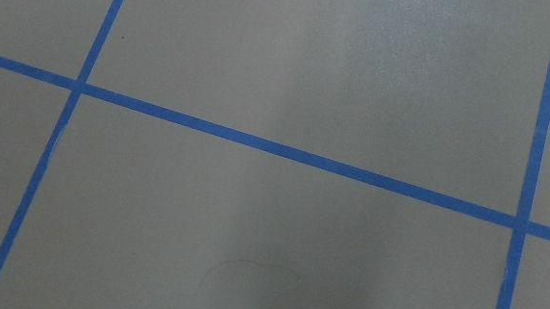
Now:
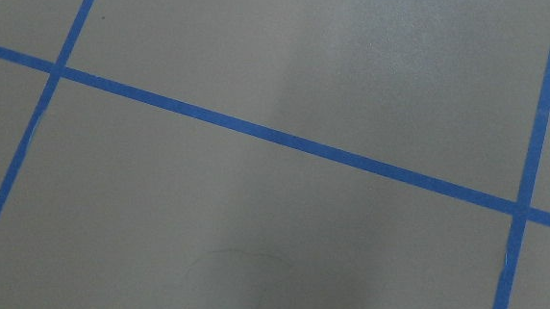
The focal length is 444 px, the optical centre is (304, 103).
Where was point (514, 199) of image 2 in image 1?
[514, 214]
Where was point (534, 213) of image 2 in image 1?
[533, 227]
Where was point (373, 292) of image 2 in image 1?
[379, 302]
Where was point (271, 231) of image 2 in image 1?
[281, 242]
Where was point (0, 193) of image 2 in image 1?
[22, 203]
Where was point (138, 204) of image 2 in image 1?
[154, 215]
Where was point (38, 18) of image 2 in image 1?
[61, 37]
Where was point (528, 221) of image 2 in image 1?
[527, 235]
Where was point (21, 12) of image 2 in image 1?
[45, 31]
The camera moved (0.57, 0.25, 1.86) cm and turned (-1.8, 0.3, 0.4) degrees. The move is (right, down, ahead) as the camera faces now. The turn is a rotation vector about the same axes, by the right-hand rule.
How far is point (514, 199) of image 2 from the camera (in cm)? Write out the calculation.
In image 1: (514, 214)
Lens distortion: small
With the camera's turn undone = (514, 214) rotated by (1.8, -0.3, -0.4) degrees = (510, 198)
Disparity in x = 510 - 514 = -4 px, too small to triangulate
Estimated depth ≈ 34.0 cm
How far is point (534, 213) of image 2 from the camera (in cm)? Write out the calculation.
In image 1: (533, 227)
Lens distortion: small
With the camera's turn undone = (533, 227) rotated by (1.8, -0.3, -0.4) degrees = (529, 210)
Disparity in x = 529 - 534 = -5 px, too small to triangulate
Estimated depth ≈ 33.6 cm
